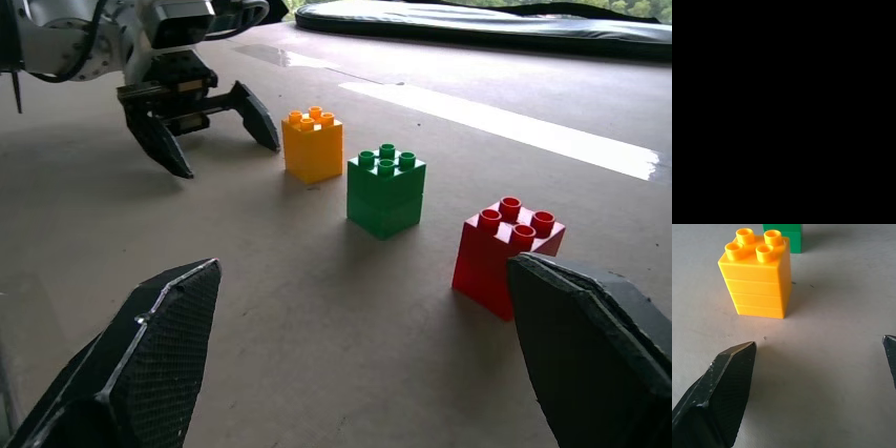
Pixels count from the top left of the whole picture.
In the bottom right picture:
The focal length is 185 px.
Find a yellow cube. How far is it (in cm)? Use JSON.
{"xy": [756, 273], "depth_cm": 9.6}
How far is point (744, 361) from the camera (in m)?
0.080
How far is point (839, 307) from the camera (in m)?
0.123
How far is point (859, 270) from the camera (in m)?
0.150
